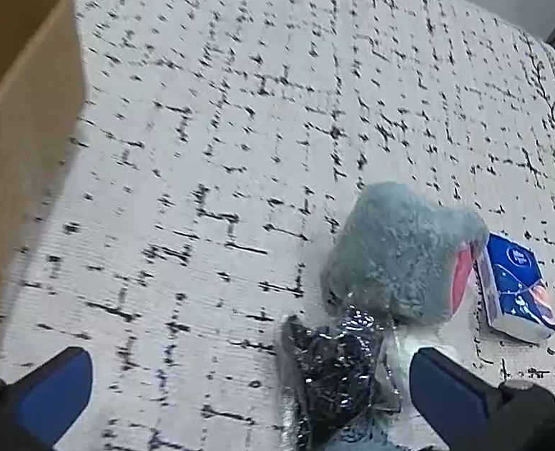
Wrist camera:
Prompt: How far is the point at (157, 438) from me, looking through this camera in mm? Format: JSON
Response: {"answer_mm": 218}

Prompt: What's the distance to the point at (287, 181) from the camera position in mm? Format: JSON
Response: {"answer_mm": 338}

Prompt: The point at (448, 241) — depth in mm? Format: JSON
Response: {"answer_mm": 245}

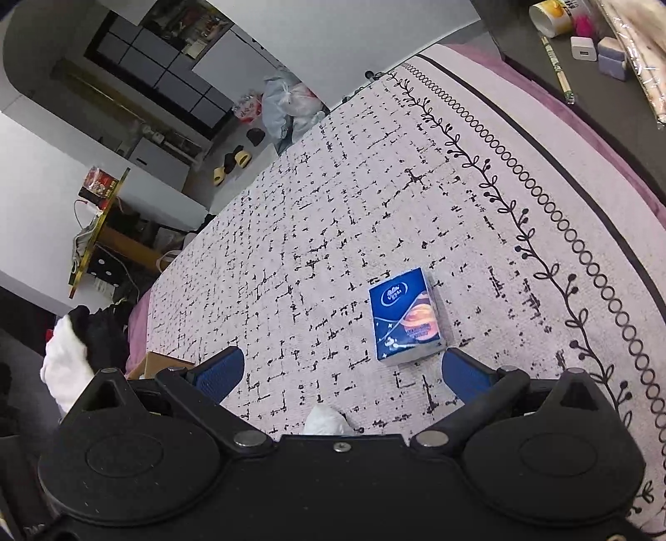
Prompt: How far is the point at (219, 157) from me, looking through this camera in mm? Format: JSON
Response: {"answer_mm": 2437}

Prompt: What's the distance to the point at (351, 283) from the camera position in mm? Format: JSON
Response: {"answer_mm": 311}

Prompt: The point at (429, 374) — depth in mm? Format: JSON
Response: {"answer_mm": 222}

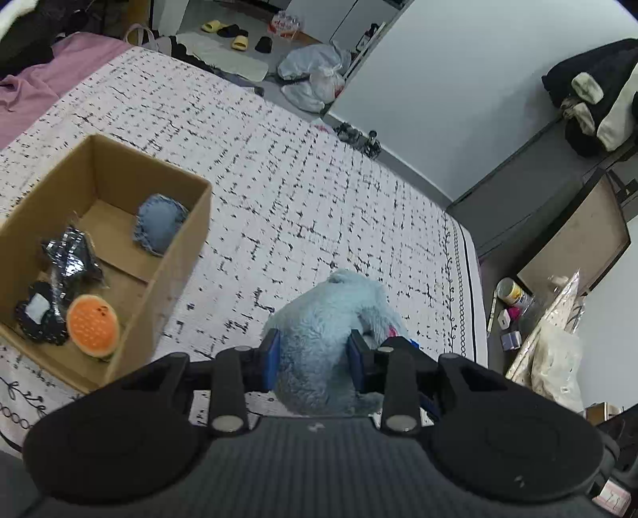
Prompt: How far is the point at (351, 144) from me, looking through this camera in mm? Format: JSON
Response: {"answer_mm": 1369}

Prompt: What's the distance to the point at (244, 110) from the camera position in mm? Format: JSON
Response: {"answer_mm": 483}

Prompt: The point at (314, 248) — depth in mm? Format: JSON
Response: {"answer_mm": 403}

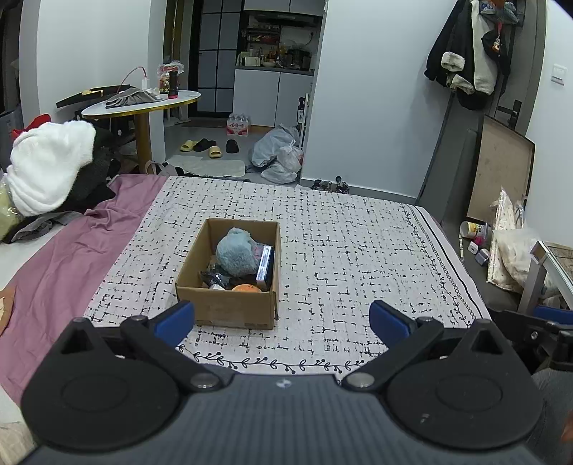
Prompt: How far is the point at (167, 155) from me, looking through this camera in mm? Format: JSON
Response: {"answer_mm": 2082}

Prompt: What's the distance to the point at (287, 114) from the camera position in mm? Format: JSON
Response: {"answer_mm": 2642}

Prompt: The point at (407, 27) — depth in mm? Format: JSON
Response: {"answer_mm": 1098}

